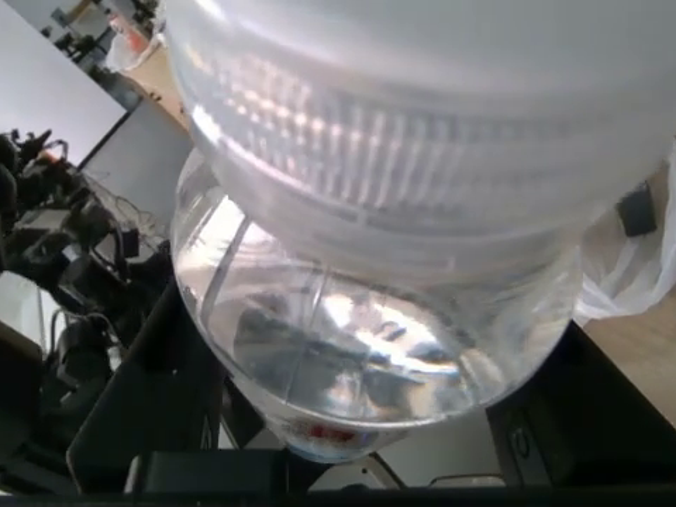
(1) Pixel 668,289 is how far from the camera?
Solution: 55.9cm
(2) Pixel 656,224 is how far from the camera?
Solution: 59.2cm
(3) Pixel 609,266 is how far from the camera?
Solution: 57.8cm
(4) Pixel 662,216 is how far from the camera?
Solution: 59.4cm
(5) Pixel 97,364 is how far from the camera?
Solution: 55.0cm
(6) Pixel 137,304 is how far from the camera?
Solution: 55.9cm
